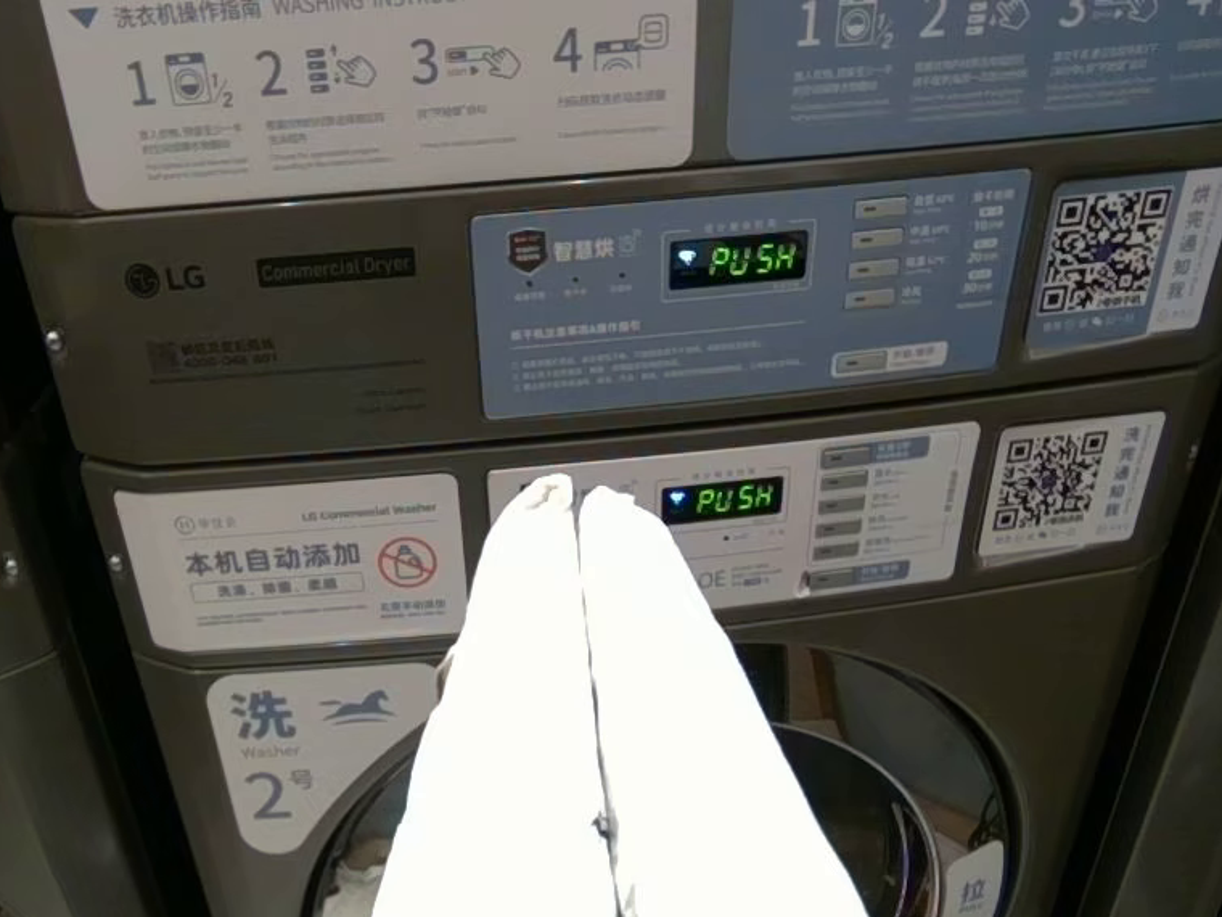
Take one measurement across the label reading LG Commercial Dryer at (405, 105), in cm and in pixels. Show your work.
True size ≈ 28.6 cm
Edge pixels: (65, 105), (692, 105)
Size in pixels = 692 - 65 = 627 px
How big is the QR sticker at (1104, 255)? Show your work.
True size ≈ 6.1 cm
Edge pixels: (1094, 309), (1117, 189)
Size in pixels = sqrt((1117 - 1094)^2 + (309 - 189)^2) = 122 px
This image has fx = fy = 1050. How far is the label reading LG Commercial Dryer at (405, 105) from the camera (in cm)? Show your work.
Depth = focal length * true size / size in pixels = 1050 * 28.6 / 627 = 47.9 cm
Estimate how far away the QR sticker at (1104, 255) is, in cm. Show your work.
Depth = focal length * true size / size in pixels = 1050 * 6.1 / 122 = 52.5 cm
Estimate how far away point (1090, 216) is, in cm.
54.2
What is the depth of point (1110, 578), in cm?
67.0
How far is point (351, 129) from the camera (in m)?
0.482
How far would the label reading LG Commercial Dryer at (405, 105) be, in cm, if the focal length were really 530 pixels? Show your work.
Depth = focal length * true size / size in pixels = 530 * 28.6 / 627 = 24.2 cm
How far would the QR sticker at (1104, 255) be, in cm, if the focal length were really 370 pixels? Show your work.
Depth = focal length * true size / size in pixels = 370 * 6.1 / 122 = 18.5 cm
